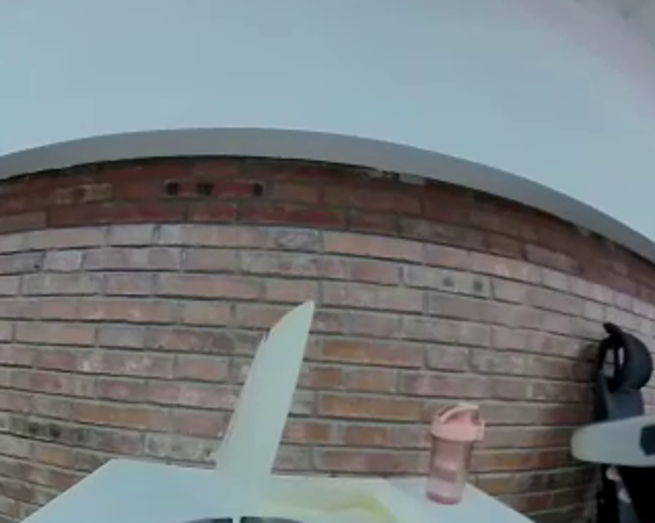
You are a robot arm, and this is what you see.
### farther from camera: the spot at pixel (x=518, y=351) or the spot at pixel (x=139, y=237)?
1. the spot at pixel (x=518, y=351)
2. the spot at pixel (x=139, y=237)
1

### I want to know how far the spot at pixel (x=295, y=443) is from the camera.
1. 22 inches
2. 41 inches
1

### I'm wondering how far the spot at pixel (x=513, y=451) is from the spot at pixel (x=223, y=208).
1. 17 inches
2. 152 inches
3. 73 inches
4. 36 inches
4

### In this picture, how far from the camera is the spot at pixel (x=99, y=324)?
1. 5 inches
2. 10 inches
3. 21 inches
3

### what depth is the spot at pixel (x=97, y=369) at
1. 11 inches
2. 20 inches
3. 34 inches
2

